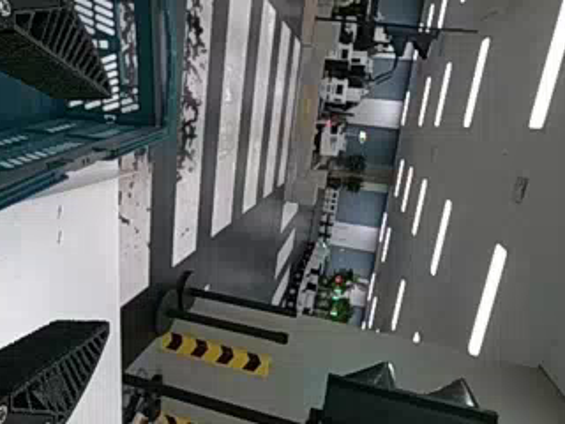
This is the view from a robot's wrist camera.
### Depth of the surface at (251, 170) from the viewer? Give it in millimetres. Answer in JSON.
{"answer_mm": 4332}

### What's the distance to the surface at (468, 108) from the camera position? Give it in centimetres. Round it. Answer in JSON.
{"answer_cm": 598}

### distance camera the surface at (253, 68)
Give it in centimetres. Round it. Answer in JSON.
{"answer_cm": 379}

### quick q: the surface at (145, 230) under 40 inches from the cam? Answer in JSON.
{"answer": false}

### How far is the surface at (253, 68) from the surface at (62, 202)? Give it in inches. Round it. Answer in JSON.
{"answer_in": 141}

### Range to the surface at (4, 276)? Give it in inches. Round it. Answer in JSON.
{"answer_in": 17}

